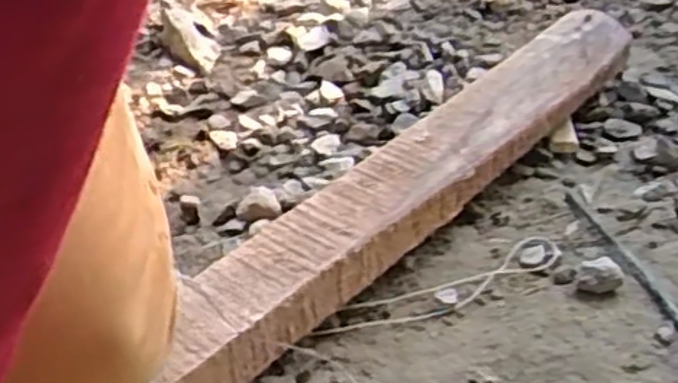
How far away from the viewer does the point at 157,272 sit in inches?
15.81

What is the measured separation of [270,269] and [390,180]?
0.110m

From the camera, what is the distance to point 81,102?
24.8 cm

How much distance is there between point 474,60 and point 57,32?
0.589 meters

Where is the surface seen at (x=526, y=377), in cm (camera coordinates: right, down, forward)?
(10.5, 10.4, 49.6)

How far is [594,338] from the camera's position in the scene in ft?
1.712

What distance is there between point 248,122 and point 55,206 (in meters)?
0.469

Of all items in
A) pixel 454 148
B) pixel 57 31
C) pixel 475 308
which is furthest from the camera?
pixel 454 148

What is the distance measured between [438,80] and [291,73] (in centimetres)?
13.3

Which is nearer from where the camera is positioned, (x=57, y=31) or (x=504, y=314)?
(x=57, y=31)

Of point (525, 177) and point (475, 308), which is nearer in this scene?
point (475, 308)

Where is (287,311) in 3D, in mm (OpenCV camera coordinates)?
(-29, 67, 493)

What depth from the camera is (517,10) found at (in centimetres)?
90.6

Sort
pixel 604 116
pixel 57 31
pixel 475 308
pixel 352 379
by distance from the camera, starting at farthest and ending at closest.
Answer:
pixel 604 116 → pixel 475 308 → pixel 352 379 → pixel 57 31

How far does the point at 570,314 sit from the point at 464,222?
0.117 metres

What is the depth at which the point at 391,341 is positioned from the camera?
534mm

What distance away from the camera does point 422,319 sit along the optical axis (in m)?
0.552

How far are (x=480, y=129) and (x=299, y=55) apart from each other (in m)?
0.241

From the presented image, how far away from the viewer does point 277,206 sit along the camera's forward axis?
624 millimetres

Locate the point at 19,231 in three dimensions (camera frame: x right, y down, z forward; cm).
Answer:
(-9.8, 1.2, 27.2)

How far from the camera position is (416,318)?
0.553 m

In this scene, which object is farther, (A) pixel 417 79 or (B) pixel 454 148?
(A) pixel 417 79

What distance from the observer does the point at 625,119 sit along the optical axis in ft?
2.408
